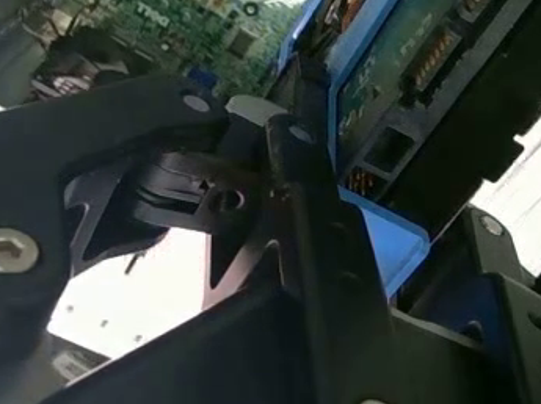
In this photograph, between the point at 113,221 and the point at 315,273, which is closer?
the point at 315,273

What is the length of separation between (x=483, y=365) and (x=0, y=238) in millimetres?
65

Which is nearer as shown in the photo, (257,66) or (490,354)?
(490,354)

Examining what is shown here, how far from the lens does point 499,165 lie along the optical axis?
11.9 centimetres

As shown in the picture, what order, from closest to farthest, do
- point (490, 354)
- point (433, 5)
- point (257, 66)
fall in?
point (490, 354), point (433, 5), point (257, 66)

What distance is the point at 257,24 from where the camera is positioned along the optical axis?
475mm

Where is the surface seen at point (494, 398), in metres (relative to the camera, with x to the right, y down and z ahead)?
(0.030, 0.026, 0.083)

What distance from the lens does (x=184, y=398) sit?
0.067 meters

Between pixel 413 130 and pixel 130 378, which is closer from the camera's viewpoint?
pixel 130 378

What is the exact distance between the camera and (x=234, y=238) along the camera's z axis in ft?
0.361

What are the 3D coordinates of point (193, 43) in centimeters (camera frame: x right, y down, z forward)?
(-6.0, -12.6, 48.9)

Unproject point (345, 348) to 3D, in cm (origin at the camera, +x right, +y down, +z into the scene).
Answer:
(0.9, 1.6, 7.1)

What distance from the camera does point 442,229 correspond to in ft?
0.420

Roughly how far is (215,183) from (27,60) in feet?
1.117

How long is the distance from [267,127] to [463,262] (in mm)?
45

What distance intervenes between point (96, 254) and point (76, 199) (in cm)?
1.0

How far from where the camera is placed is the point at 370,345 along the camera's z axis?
73 mm

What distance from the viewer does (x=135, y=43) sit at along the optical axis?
0.495 meters

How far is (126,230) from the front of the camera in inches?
4.13

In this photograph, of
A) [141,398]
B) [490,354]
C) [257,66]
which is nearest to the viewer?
[141,398]

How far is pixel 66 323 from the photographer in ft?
2.368

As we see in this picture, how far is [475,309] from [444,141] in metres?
0.034

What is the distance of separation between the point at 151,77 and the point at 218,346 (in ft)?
0.179
